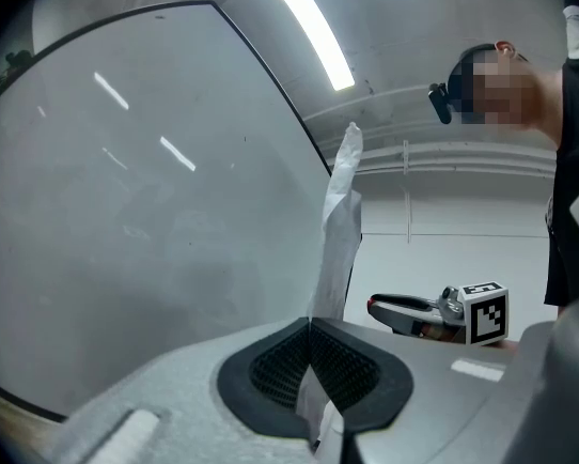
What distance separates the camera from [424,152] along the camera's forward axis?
48.47 inches

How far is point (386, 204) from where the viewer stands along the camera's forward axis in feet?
5.872

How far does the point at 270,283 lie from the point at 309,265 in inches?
6.95

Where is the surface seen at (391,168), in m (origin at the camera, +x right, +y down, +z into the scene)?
(1.137, -0.744, 1.558)

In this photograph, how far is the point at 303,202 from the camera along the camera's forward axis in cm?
51.4

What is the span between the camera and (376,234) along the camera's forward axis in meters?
1.646

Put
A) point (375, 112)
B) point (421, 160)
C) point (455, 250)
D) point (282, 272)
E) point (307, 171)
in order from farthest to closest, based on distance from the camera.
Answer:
point (375, 112) > point (421, 160) > point (455, 250) > point (307, 171) > point (282, 272)

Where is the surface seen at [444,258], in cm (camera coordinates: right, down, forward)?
(145.2, 23.2, 110.1)

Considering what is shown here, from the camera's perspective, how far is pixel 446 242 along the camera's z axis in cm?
116.5

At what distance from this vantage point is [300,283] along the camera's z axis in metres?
0.484

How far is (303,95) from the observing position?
1880 mm

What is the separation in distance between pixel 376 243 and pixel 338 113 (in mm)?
1932

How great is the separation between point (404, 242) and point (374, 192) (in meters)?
0.865

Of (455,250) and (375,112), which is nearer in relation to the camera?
(455,250)

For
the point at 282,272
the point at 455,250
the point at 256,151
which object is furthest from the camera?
the point at 455,250

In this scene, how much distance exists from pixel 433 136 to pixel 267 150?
2445mm

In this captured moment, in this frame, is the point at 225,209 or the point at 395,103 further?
the point at 395,103

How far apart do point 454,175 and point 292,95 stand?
247.3 centimetres

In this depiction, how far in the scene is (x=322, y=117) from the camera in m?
2.147

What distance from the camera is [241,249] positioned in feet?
1.092

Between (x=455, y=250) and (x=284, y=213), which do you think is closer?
(x=284, y=213)

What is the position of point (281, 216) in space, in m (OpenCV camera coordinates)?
(-0.022, -0.042, 0.432)

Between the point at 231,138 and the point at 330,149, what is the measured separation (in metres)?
2.252
